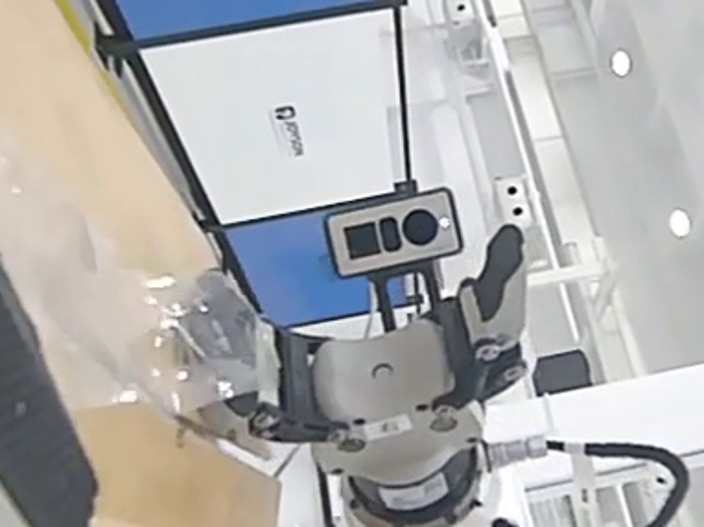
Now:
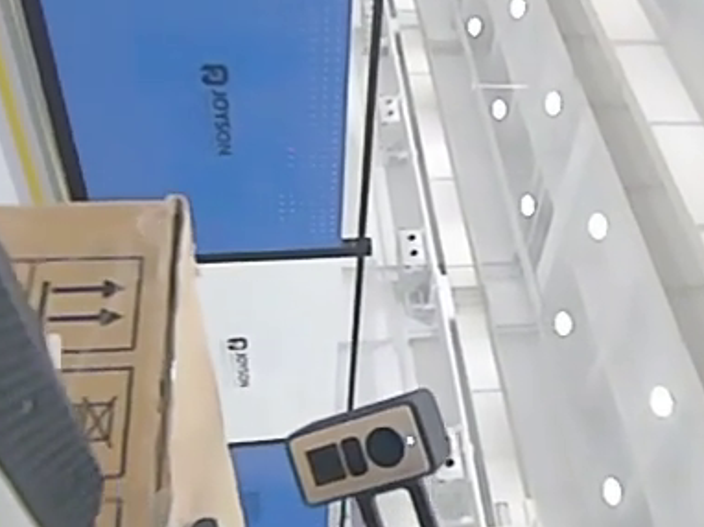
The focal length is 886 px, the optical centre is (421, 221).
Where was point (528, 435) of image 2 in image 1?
[589, 181]
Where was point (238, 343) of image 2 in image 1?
[286, 112]
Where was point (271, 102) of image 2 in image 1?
out of view
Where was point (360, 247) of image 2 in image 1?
out of view
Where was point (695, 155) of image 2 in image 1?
out of view
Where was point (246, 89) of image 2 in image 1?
out of view
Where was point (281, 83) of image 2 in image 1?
out of view
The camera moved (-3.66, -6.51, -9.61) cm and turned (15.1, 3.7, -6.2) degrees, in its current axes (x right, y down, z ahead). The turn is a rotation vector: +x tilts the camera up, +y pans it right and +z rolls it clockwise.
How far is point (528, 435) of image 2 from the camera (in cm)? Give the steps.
In image 1: (589, 181)
Lens distortion: small
Corrected for the turn = (589, 181) rotated by (-15.1, -3.7, 6.2) degrees = (524, 432)
Parallax in x = 524 - 528 = -4 px, too small to triangulate
Depth by eye ≈ 725.1 cm
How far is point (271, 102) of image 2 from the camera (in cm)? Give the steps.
In image 1: out of view, so can't triangulate
Depth by eye ≈ 291.8 cm
